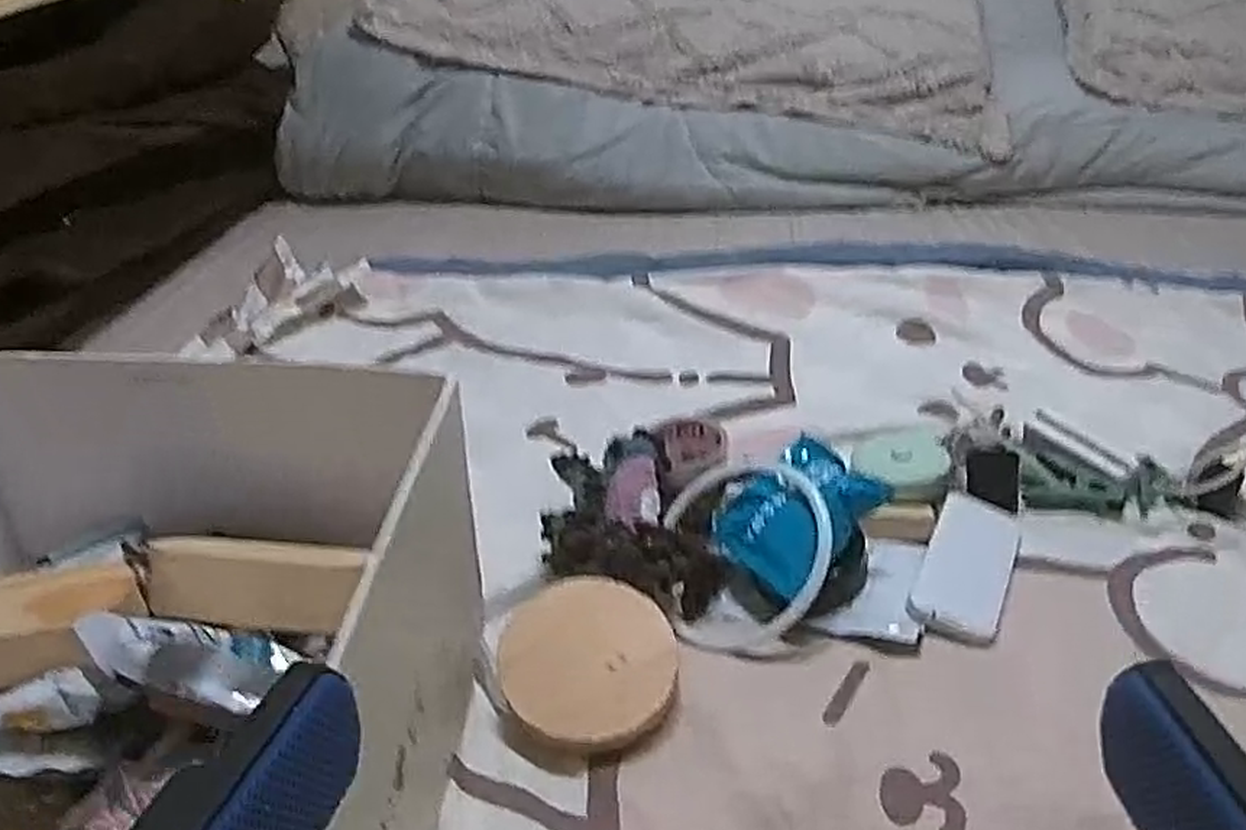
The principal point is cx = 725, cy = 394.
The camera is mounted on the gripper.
Determine the vector, in m, from the camera's origin to the wooden disc, with components along x right, y down, z forward.
=> (-0.047, 0.087, 0.309)
